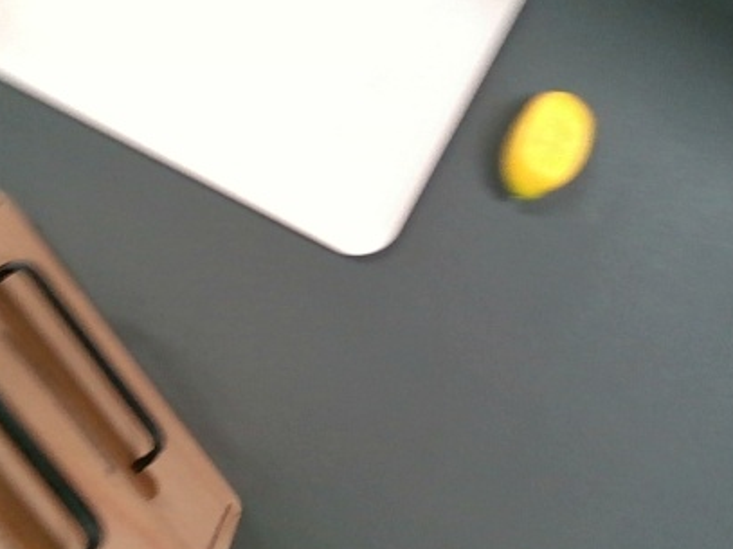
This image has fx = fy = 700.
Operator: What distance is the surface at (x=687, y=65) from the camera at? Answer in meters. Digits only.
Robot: 0.574
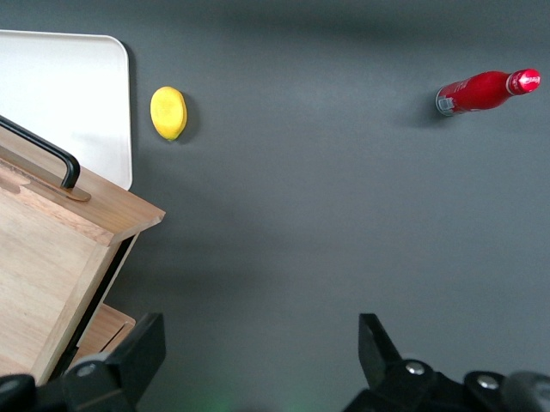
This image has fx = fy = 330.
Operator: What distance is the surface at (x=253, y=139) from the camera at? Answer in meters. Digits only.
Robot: 0.580
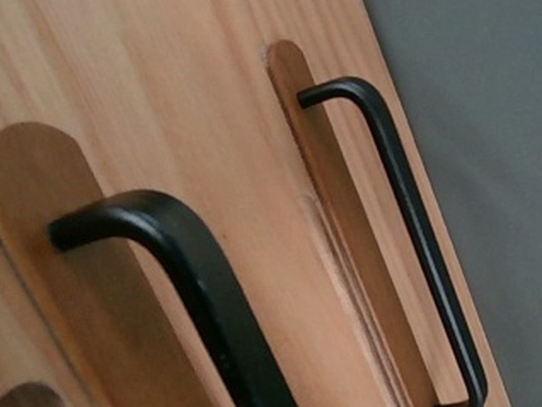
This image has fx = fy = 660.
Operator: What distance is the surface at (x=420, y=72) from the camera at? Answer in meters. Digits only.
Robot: 0.380
